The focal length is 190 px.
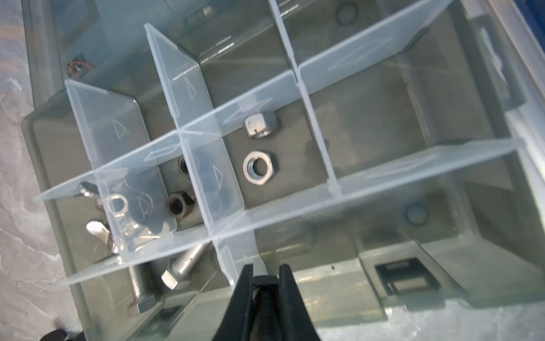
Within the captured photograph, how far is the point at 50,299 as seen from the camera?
0.243 m

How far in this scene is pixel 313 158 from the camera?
0.484ft

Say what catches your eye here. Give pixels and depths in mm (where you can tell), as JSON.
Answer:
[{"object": "dark fastener", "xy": [175, 206], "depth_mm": 172}, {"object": "organiser box", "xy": [324, 285], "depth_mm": 139}, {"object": "clear dividers", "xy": [189, 77]}]

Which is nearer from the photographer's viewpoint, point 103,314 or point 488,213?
point 488,213

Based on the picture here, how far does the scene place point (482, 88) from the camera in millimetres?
85

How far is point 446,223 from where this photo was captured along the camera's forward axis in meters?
0.129

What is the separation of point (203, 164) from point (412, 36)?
0.143 m

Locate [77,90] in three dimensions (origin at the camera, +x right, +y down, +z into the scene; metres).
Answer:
(-0.134, -0.050, 0.135)

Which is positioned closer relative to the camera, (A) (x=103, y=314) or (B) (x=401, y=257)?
(B) (x=401, y=257)

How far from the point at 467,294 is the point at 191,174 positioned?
150 millimetres

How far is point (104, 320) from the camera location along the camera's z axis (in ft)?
0.542

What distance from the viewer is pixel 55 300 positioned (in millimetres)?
240

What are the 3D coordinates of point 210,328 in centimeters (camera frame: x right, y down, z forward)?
(-4.0, 10.9, 13.7)

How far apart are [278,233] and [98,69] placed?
0.177 metres

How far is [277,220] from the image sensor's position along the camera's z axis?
9.9 cm

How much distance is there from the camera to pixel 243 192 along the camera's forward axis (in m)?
0.163

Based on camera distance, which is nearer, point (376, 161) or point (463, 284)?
point (463, 284)

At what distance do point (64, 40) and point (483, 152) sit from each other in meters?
0.353
